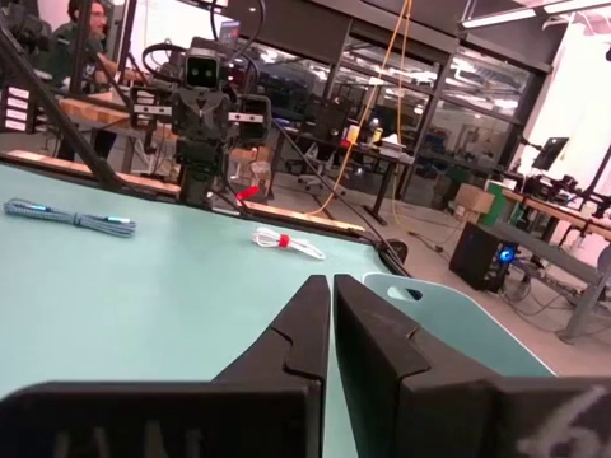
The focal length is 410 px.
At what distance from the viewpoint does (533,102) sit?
5.007 meters

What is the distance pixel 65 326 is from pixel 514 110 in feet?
18.535

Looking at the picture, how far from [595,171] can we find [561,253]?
112.1cm

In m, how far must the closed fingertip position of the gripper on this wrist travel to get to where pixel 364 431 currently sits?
0.038

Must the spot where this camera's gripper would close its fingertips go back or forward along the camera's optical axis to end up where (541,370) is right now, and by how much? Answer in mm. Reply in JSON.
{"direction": "forward", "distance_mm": 280}

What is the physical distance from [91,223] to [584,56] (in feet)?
17.523

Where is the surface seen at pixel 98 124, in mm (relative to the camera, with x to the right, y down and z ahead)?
(-804, -408, 1578)

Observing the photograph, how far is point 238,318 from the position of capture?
45.1 cm

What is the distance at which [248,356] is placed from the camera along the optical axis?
0.065 meters

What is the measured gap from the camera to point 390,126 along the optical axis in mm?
4829

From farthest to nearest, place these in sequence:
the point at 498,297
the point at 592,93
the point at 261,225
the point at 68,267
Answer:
the point at 592,93 > the point at 498,297 > the point at 261,225 > the point at 68,267

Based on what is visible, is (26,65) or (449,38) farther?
(449,38)

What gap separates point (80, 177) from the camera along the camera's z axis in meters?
0.697

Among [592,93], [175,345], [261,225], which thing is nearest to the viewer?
[175,345]

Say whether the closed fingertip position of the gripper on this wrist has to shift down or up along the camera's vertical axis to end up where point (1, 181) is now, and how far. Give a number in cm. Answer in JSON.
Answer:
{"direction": "up", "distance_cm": 9.0}

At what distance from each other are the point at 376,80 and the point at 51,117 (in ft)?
14.494

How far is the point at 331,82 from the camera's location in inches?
179.83

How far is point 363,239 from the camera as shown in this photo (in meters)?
0.833

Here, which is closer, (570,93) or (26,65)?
(26,65)

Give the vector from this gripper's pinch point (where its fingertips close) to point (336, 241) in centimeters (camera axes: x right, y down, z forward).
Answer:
(5.1, 0.5, 68.7)

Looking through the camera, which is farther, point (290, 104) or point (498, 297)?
point (290, 104)

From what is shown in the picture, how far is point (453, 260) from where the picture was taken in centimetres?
361.6

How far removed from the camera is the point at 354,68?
4.567 m

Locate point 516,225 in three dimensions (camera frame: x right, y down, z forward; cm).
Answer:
(192.6, -2.9, 379.1)

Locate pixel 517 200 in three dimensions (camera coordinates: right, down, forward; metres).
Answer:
(1.810, -0.245, 3.538)

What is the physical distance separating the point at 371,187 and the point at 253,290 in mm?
4420

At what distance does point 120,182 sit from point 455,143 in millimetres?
4961
